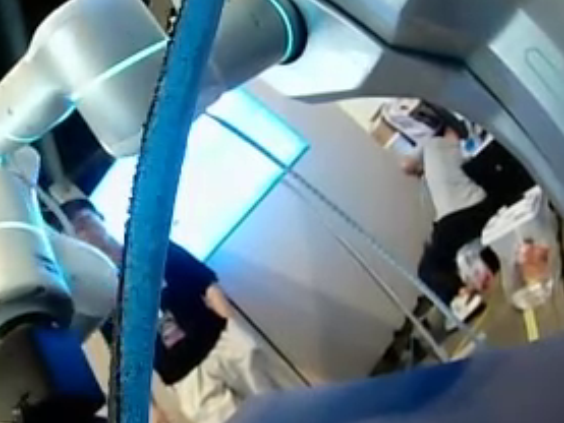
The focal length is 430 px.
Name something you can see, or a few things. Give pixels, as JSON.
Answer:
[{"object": "insole", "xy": [155, 261]}]

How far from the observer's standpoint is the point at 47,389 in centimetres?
22.2

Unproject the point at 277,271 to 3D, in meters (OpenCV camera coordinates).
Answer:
(-0.022, 0.324, 2.346)

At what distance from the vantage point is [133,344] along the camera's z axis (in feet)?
0.232

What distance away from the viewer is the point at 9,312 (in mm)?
256

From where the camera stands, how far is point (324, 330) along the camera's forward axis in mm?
2324

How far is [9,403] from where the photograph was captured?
0.697ft

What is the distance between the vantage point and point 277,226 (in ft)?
7.983

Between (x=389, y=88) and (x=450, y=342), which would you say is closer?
(x=389, y=88)

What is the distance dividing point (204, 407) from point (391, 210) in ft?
5.835

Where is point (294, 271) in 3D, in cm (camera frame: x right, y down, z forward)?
(6.9, 32.5, 237.6)

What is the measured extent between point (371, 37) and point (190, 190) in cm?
154.9

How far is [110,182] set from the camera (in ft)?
6.529

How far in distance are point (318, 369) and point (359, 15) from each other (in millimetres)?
2056

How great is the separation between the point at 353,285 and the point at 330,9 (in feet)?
6.894

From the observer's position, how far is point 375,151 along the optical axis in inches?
112.26

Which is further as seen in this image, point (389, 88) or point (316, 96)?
point (316, 96)

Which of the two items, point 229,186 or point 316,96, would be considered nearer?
point 316,96
